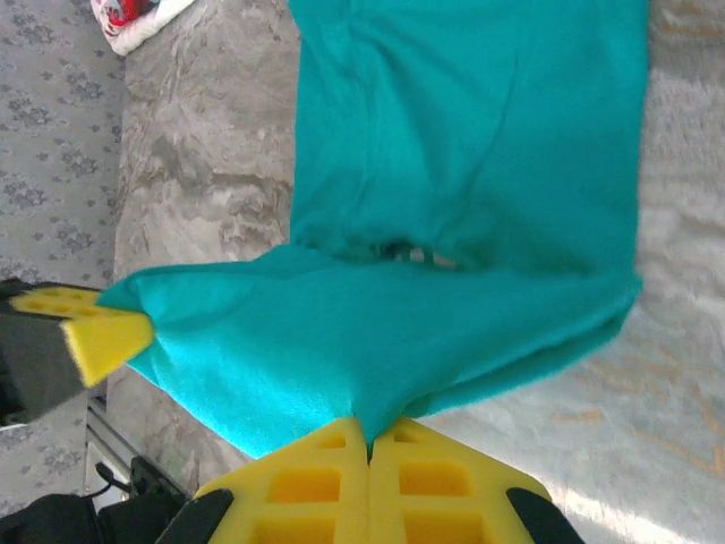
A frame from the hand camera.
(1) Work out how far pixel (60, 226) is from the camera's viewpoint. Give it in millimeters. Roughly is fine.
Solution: Roughly 656 mm.
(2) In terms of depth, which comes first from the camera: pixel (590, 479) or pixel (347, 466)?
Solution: Pixel (347, 466).
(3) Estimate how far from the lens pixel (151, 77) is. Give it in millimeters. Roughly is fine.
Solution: Roughly 560 mm.
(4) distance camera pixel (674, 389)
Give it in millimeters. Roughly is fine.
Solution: Roughly 180 mm.
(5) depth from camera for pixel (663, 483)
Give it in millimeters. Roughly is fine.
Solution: Roughly 182 mm.
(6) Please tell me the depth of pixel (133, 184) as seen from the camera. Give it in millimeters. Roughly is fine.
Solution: Roughly 594 mm.
